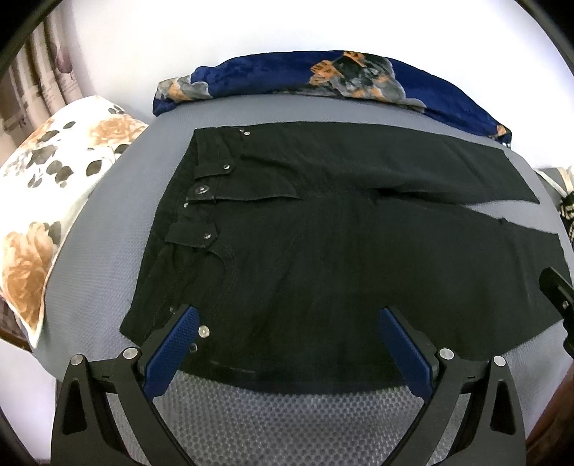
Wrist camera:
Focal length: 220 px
> Give me the depth of the blue floral blanket @ <323, 79>.
0.387m
> the camera and the spot at pixel <274, 346> more than 0.07m apart?
yep
> Could you estimate how far the spot at pixel <248, 82> is from the camera?
0.407m
> How far from the blue floral blanket @ <323, 79> is the spot at pixel <465, 293>?
0.480m
> Which of these two is further from the camera: the spot at pixel <269, 181>, the spot at pixel <304, 272>?
the spot at pixel <269, 181>
> The spot at pixel <465, 293> is how far from the camera?
0.176m
> What's the camera depth reading for the spot at pixel <189, 394>?
0.140m
> Find the distance between the spot at pixel <117, 282> and the camera.
0.203m
